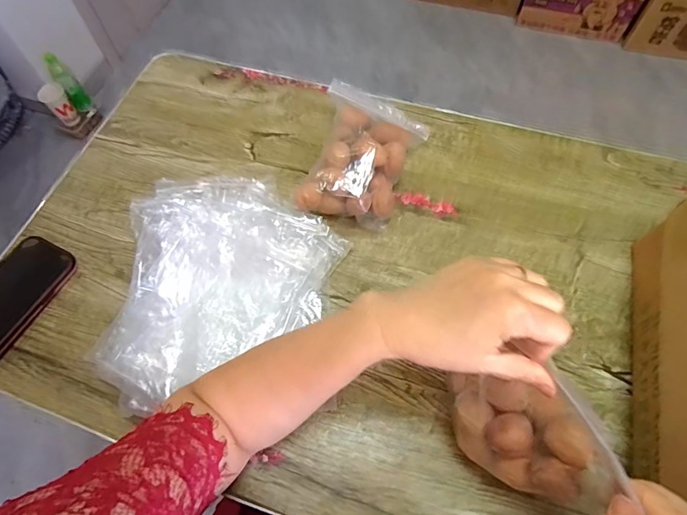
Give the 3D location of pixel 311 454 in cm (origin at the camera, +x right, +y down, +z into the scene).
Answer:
(-3.2, 19.2, 41.7)

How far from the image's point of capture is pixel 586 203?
549 mm

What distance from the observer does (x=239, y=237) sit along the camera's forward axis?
49.0 cm

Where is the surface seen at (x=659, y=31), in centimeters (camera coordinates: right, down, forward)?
(104.7, -75.5, 150.9)

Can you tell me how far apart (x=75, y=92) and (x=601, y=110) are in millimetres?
1681

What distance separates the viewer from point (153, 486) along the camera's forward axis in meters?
0.267

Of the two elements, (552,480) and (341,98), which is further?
(341,98)

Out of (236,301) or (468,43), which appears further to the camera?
(468,43)

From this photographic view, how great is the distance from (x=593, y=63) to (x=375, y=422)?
1624 millimetres

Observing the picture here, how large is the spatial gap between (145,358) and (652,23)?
1846 millimetres

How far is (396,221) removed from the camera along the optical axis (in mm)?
534

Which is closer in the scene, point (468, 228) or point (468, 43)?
point (468, 228)

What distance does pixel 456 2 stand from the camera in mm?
1679

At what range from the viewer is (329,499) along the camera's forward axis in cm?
40.0

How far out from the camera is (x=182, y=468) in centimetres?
28.9

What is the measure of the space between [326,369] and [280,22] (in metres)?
1.665

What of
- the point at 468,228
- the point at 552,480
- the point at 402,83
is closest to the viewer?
the point at 552,480

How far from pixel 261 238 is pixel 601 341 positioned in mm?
383

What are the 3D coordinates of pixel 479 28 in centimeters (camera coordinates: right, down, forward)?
(50.5, -86.2, 165.1)

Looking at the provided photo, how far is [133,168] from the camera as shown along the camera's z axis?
0.563 m

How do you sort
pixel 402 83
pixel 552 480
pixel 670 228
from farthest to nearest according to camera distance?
pixel 402 83, pixel 670 228, pixel 552 480

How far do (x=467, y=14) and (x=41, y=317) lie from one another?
1767mm

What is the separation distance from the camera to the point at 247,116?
609 millimetres
